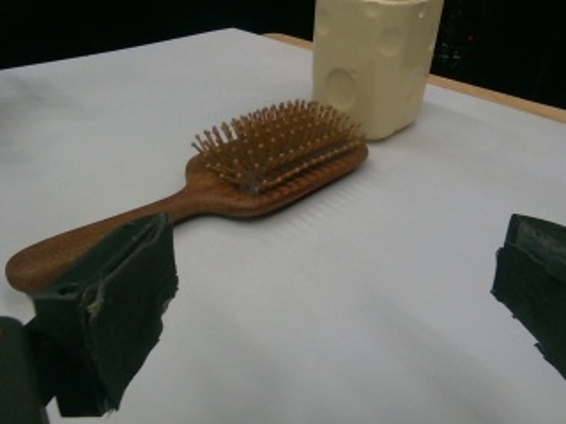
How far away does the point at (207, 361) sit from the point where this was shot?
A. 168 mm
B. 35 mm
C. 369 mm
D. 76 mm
A
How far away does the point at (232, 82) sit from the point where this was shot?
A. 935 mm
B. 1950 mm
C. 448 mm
C
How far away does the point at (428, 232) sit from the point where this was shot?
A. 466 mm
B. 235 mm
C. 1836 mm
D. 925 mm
B
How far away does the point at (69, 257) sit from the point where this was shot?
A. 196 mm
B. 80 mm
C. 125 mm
A
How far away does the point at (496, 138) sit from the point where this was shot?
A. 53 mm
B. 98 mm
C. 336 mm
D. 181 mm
C
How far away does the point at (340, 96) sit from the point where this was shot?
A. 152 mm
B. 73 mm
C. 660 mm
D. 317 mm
D
